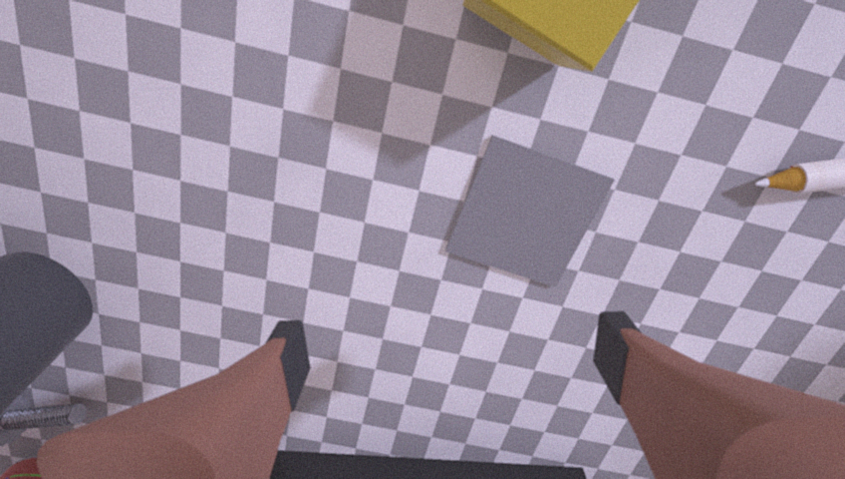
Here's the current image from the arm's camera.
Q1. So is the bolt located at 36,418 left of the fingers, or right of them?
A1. Left

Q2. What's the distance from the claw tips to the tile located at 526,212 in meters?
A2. About 0.070 m

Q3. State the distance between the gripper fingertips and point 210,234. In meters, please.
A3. About 0.117 m

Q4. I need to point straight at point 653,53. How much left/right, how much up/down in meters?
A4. 0.071 m right, 0.079 m up

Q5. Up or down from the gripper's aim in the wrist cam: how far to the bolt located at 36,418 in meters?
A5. 0.083 m down

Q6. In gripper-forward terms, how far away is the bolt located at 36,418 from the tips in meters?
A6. About 0.052 m

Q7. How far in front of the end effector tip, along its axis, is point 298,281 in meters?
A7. About 0.063 m

